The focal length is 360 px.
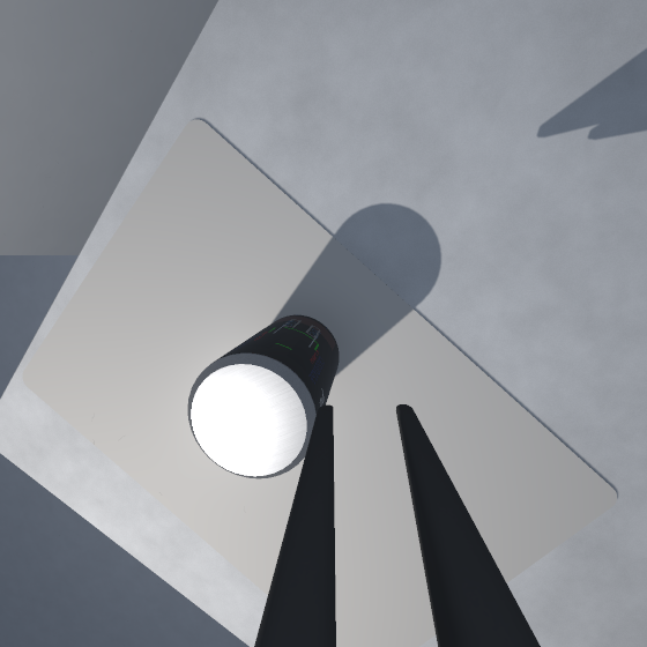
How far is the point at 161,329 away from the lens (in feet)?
1.00

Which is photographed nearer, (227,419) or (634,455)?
(227,419)

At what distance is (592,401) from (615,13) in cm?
25.7

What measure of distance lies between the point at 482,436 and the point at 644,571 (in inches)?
6.76

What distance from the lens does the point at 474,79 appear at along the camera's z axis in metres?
0.24

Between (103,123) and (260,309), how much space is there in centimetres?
57.2

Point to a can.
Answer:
(265,398)

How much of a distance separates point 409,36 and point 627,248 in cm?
20.8

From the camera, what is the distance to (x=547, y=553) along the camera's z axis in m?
0.29

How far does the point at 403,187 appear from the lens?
0.852 feet

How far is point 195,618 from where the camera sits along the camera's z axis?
1307 millimetres

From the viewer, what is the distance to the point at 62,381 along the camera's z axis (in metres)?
0.33

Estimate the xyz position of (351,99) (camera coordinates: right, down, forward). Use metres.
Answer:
(0.020, -0.158, 0.254)

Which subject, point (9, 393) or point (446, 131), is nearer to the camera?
point (446, 131)

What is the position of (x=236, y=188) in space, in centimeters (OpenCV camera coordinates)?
(-6.7, -10.3, 27.4)

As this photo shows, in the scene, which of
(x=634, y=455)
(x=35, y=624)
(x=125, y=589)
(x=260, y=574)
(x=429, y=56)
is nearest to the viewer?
(x=429, y=56)

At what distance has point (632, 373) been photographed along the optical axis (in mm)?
261

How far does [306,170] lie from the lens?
267 millimetres
